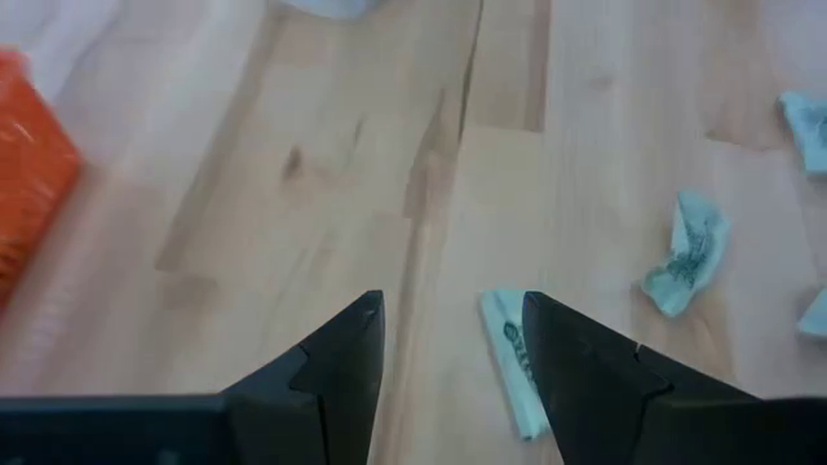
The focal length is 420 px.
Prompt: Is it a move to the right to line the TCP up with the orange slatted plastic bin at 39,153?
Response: no

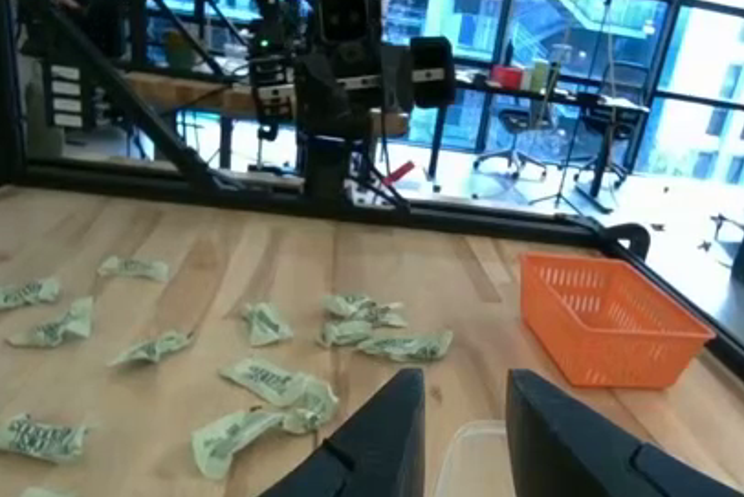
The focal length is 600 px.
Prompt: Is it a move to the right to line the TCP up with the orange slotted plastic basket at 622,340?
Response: yes

